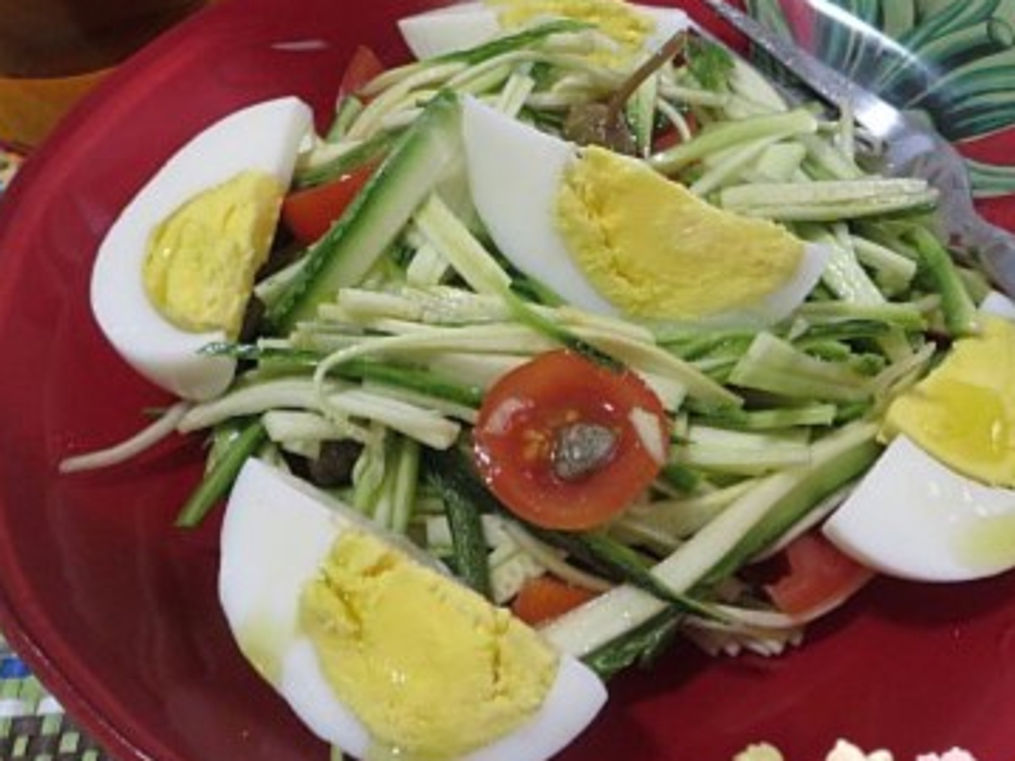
The image puts the egg white at <270, 626> at a depth of 258mm.
The salad on plate appears at a camera distance of 268mm.
The distance between the lens and the hard boiled egg half at <388, 643> is 250mm.
Seen from the camera, the red tomato slice at <558, 428> lies at a depth of 266mm.
Between the point at <476, 230> and the egg yolk at <422, 652>, the more distant from the lens is the point at <476, 230>.
A string stretched from the hard boiled egg half at <388, 643> to the egg white at <270, 626> would measure 18mm.
Measured from the camera, the point at <694, 323> is 284mm away.
